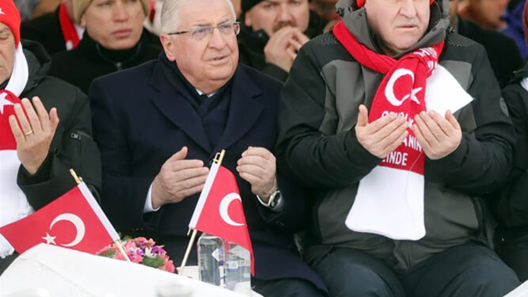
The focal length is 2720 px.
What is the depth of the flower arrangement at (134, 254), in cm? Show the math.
Edge pixels: (98, 253), (175, 271)
Actual size ≈ 25.6 cm
Size in the image = √((175 − 98)² + (271 − 253)²) = 79 px
Distance = focal length × actual size / size in the image = 2720 × 25.6 / 79 = 881.4 cm
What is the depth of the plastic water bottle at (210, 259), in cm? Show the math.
Edge pixels: (211, 235), (210, 284)
Actual size ≈ 16.6 cm
Size in the image = √((211 − 210)² + (284 − 235)²) = 49 px
Distance = focal length × actual size / size in the image = 2720 × 16.6 / 49 = 921.5 cm
